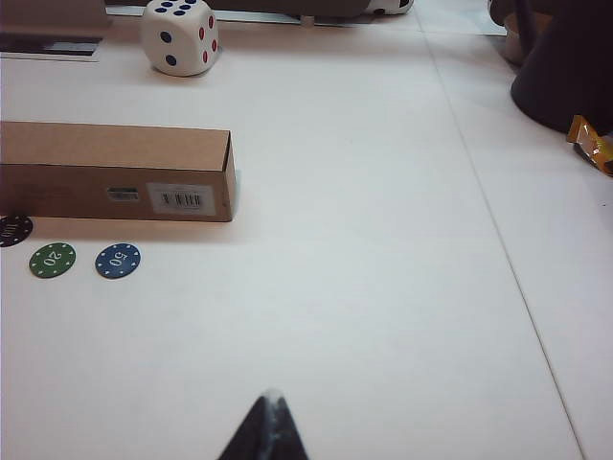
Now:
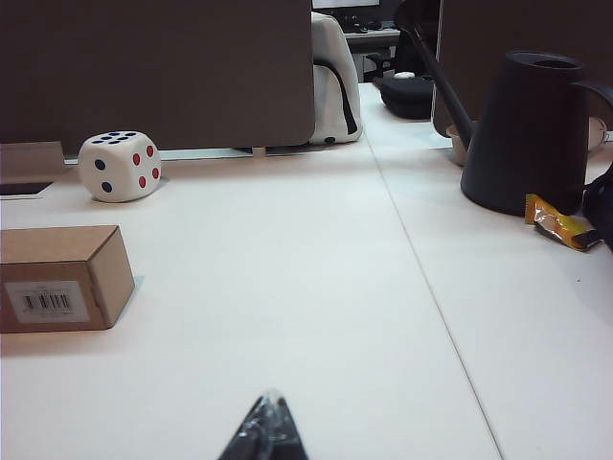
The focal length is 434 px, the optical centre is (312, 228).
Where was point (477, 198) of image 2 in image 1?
[526, 107]
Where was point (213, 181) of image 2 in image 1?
[268, 57]
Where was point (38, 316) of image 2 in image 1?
[172, 209]
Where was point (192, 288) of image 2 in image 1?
[287, 187]
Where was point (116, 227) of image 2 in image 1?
[228, 133]
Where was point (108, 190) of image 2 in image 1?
[172, 63]
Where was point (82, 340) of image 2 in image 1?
[211, 231]
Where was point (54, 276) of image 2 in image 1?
[191, 181]
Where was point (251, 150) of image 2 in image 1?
[299, 17]
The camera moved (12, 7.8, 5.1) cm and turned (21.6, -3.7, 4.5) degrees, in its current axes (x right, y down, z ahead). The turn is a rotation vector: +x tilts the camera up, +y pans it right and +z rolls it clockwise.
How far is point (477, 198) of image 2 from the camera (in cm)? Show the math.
In image 1: (526, 107)
Lens distortion: small
Corrected for the turn = (526, 107) rotated by (-21.6, 3.7, -4.5) degrees = (549, 255)
Disparity in x = 549 - 477 = 72 px
Pixels from centre = 549 - 312 = 237 px
Depth = (focal length × move right - pixels from centre × move ahead) / disparity = (434 × 12 - 237 × 5.1) / 72 = (5208 - 1208.7) / 72 = 3999.3 / 72 = 55.5 cm
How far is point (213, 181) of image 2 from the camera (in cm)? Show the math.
In image 1: (268, 57)
Lens distortion: small
Corrected for the turn = (268, 57) rotated by (-21.6, 3.7, -4.5) degrees = (292, 232)
Disparity in x = 292 - 213 = 79 px
Pixels from centre = 292 - 312 = -20 px
Depth = (focal length × move right - pixels from centre × move ahead) / disparity = (434 × 12 - (-20) × 5.1) / 79 = (5208 - (-102)) / 79 = 5310 / 79 = 67.2 cm
